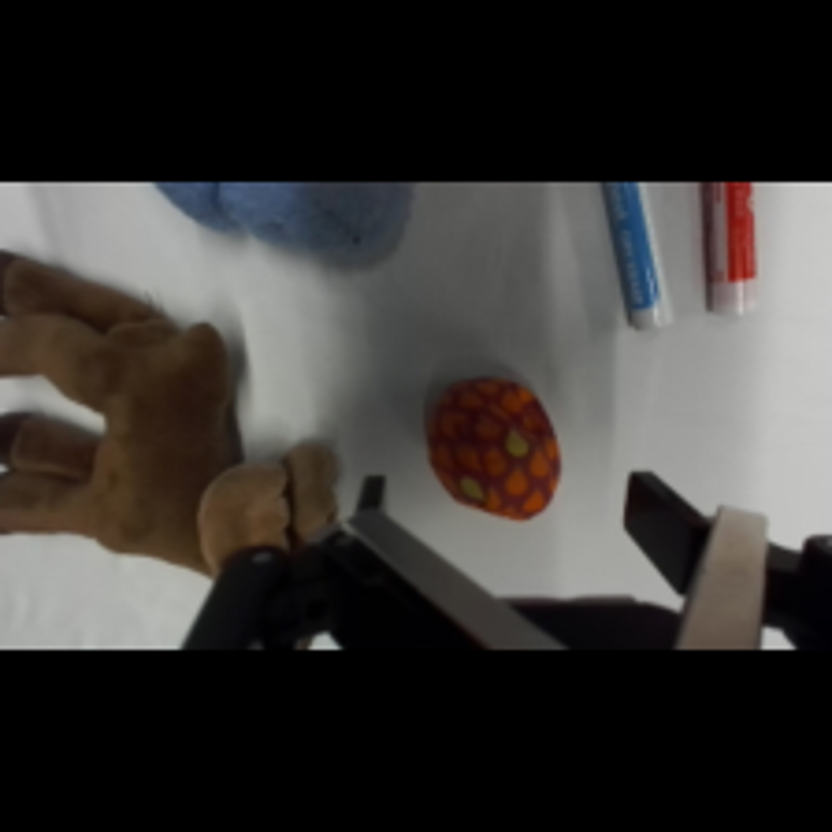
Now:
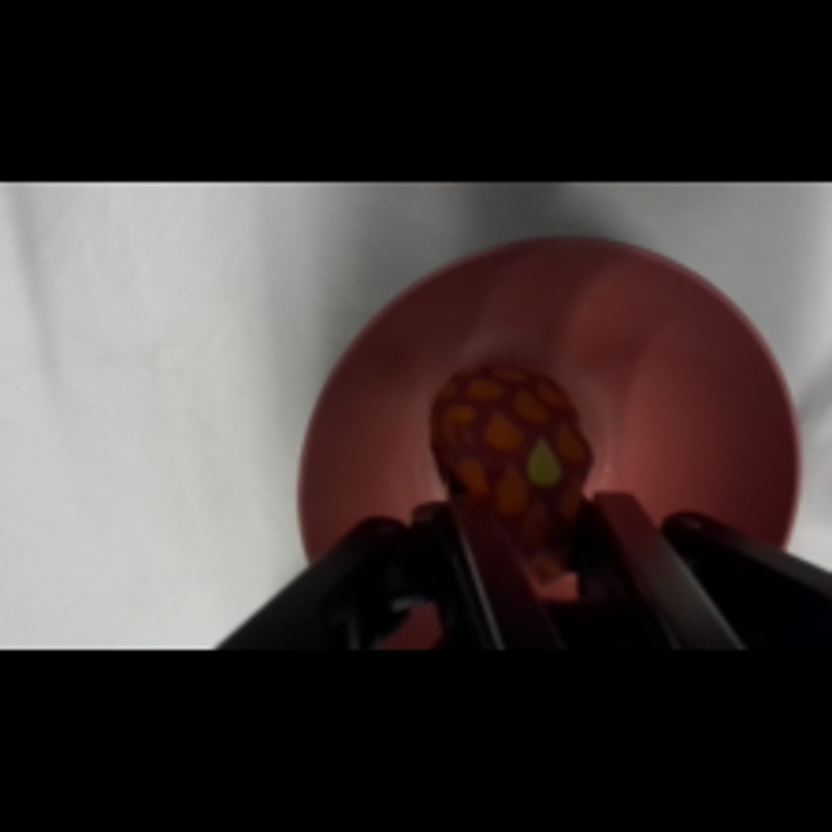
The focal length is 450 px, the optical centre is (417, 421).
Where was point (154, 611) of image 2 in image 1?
out of view
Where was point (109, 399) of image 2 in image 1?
out of view
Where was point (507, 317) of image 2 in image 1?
out of view
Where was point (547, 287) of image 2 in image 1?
out of view
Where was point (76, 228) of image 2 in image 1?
out of view
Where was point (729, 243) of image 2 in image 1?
out of view
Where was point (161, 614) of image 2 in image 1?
out of view
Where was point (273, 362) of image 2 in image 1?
out of view
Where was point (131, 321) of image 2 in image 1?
out of view
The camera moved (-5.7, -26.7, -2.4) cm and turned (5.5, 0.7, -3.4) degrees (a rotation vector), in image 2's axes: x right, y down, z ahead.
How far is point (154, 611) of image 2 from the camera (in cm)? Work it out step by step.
In image 1: out of view, so can't triangulate
Depth ≈ 22.3 cm
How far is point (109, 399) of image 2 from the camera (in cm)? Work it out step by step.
In image 1: out of view, so can't triangulate
Depth ≈ 20.4 cm
